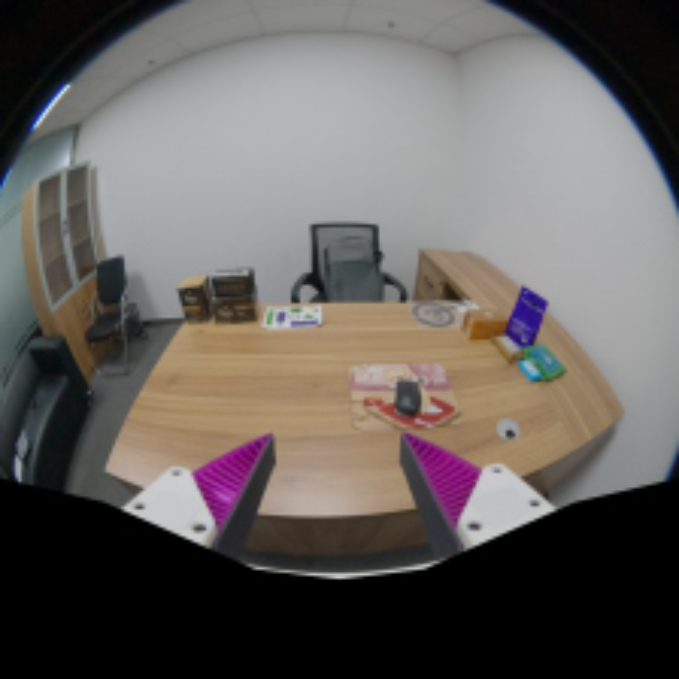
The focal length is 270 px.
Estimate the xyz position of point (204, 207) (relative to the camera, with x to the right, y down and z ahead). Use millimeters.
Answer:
(-1047, -1010, 1676)

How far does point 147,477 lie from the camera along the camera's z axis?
0.374 meters

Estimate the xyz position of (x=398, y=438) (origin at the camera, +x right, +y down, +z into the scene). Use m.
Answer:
(0.122, 0.208, 0.517)

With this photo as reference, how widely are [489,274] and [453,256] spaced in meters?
0.303

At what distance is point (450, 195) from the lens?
171.4 cm

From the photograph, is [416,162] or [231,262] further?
[231,262]

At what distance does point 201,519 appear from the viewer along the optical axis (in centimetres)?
6.3

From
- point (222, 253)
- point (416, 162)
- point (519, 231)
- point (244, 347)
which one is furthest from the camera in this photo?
point (222, 253)

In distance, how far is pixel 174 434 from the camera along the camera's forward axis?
1.571ft

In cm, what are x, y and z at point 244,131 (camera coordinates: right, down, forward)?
(-69.6, -149.5, 137.5)

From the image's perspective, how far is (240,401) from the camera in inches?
22.95

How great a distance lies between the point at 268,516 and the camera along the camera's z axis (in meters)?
0.375

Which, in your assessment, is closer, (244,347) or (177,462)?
(177,462)

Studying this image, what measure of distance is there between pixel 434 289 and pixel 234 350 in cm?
117.2

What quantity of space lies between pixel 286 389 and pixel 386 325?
0.400m

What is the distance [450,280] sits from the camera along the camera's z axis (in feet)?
4.081

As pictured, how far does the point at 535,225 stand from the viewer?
102.4 centimetres

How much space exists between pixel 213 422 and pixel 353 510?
35.2cm

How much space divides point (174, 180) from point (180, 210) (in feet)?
0.926

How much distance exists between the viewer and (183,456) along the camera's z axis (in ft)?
1.442

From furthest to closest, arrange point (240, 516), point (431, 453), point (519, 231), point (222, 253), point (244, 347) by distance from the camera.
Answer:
1. point (222, 253)
2. point (519, 231)
3. point (244, 347)
4. point (431, 453)
5. point (240, 516)

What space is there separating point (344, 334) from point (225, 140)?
1775mm

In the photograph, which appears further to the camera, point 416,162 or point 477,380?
point 416,162
